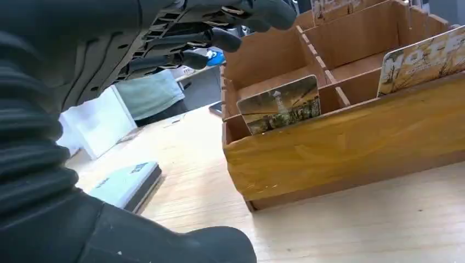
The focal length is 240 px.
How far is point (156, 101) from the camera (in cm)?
81.4
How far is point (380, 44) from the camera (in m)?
0.257
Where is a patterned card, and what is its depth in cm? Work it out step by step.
Location: (284, 105)
Edges: (244, 120), (318, 94)
Span in pixels = √((318 − 244)² + (120 − 94)²) = 78 px
Actual span ≈ 5.2 cm
Depth = focal length × actual span / span in pixels = 240 × 5.2 / 78 = 16.0 cm
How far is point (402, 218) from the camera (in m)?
0.157
